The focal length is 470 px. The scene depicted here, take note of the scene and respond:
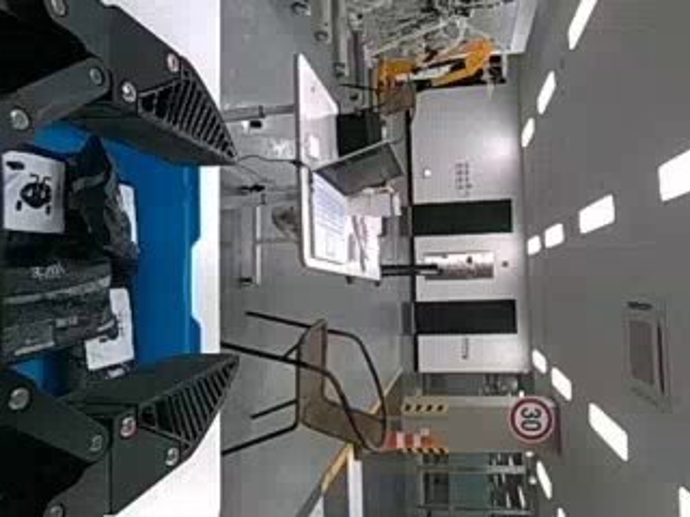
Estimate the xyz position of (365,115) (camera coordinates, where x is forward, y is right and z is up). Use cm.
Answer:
(161.0, 7.4, 49.4)

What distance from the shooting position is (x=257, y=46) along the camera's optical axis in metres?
2.75

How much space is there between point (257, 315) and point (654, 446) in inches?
141.92

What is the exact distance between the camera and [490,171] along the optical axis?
339.55 inches

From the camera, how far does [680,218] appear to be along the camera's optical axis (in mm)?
3145

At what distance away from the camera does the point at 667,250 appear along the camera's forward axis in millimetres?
3370

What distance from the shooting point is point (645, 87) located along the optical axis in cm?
363.2

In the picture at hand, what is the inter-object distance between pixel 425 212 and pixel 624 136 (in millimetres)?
5023

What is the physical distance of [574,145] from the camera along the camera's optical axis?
578.7cm

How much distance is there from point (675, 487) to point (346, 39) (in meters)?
4.81

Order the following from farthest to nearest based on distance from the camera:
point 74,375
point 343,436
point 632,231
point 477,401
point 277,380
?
point 477,401
point 632,231
point 277,380
point 343,436
point 74,375

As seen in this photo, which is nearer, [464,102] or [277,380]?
[277,380]

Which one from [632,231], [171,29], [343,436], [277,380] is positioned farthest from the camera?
[632,231]

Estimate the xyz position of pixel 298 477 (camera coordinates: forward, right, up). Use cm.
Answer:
(315.3, -29.9, -145.4)

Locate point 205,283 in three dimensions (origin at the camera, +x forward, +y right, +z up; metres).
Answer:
(0.658, -0.186, -0.034)

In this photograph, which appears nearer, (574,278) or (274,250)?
(274,250)

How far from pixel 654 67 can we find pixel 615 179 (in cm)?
123.9

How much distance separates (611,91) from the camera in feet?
14.50

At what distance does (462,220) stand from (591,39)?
440.5cm

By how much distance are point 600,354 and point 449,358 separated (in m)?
4.66

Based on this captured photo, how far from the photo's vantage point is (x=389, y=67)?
6.46m

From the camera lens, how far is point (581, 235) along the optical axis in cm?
570.5

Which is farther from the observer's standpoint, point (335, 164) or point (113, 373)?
point (335, 164)
